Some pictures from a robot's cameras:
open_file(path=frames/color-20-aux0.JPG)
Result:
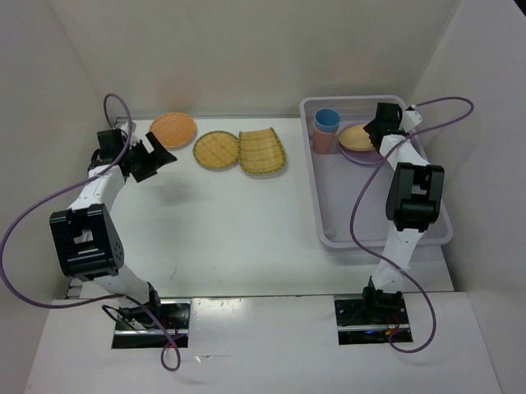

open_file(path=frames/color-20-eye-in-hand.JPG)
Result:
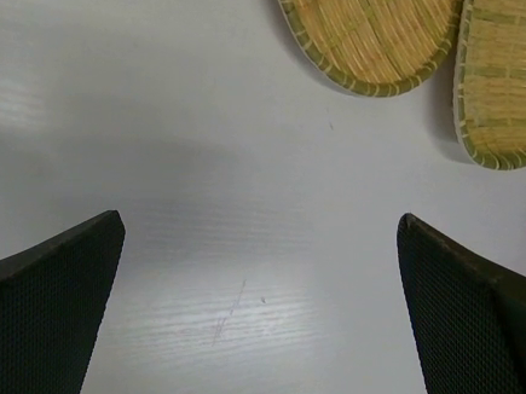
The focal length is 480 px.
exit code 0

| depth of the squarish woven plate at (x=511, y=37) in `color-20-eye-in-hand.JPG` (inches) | 16 |
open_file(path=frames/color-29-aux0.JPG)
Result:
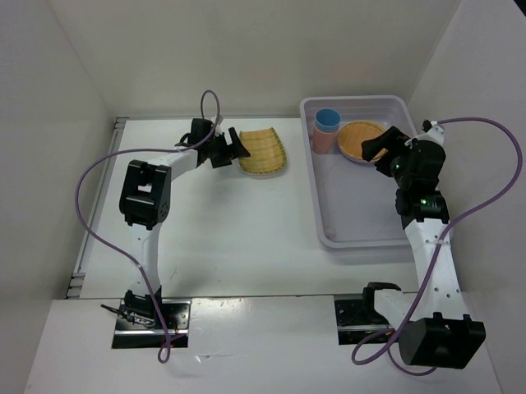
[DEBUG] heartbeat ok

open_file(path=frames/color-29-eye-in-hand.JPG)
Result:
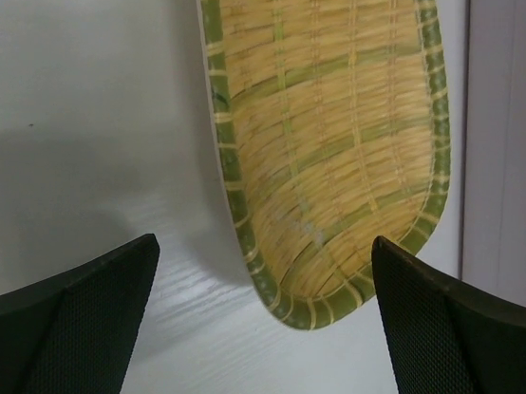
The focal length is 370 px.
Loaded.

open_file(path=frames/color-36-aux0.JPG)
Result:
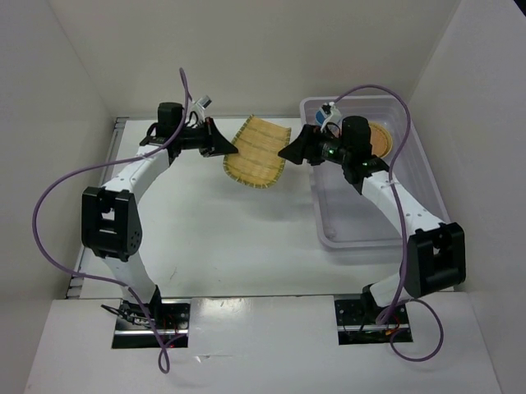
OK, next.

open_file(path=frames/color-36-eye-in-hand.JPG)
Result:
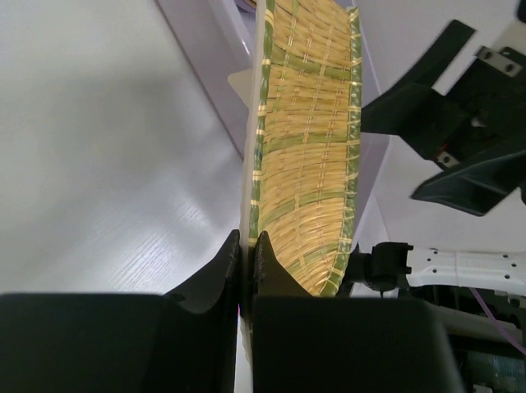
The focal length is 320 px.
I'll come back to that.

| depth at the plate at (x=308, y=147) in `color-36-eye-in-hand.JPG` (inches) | 8 |
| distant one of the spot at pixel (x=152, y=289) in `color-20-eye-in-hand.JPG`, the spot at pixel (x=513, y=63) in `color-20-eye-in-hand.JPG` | spot at pixel (x=513, y=63) in `color-20-eye-in-hand.JPG` |
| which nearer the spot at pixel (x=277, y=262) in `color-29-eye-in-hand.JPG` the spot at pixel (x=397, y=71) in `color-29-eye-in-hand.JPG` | spot at pixel (x=277, y=262) in `color-29-eye-in-hand.JPG` |
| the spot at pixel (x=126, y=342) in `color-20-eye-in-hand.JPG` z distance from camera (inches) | 11 |
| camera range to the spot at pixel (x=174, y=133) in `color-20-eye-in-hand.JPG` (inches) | 10 |
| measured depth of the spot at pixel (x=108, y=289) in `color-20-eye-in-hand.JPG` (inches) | 6 |
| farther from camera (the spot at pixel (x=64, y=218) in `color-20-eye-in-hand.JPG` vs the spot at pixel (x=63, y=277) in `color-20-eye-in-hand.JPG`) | spot at pixel (x=64, y=218) in `color-20-eye-in-hand.JPG` |
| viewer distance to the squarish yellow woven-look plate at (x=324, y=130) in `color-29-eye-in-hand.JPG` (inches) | 8 |
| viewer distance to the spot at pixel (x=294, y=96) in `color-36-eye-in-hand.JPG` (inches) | 7 |
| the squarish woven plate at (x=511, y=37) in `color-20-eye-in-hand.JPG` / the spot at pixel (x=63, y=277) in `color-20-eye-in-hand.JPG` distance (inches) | 17 |
